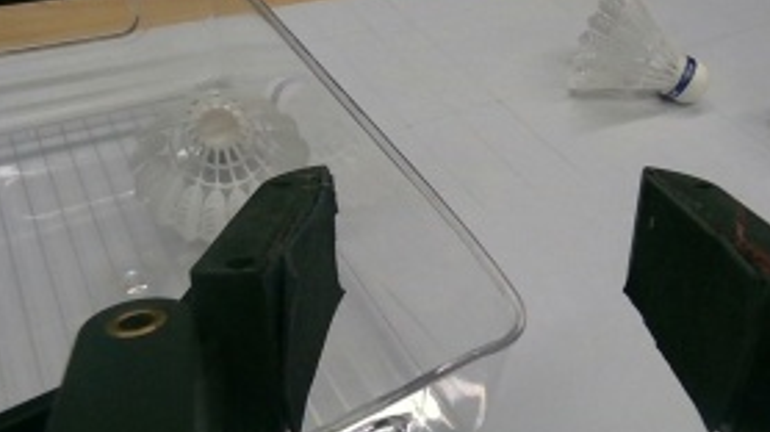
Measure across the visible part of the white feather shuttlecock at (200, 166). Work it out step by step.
Real size ≈ 6.6 cm
Edge pixels: (150, 208), (274, 106)
Size in the image = √((274 − 150)² + (208 − 106)²) = 161 px
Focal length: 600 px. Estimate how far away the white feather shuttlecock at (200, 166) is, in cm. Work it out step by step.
Distance = focal length × real size / size in the image = 600 × 6.6 / 161 = 24.6 cm
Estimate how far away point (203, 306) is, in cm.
7.6
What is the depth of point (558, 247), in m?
0.271
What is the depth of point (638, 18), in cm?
33.0
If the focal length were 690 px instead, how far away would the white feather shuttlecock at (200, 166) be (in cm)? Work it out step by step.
Distance = focal length × real size / size in the image = 690 × 6.6 / 161 = 28.3 cm
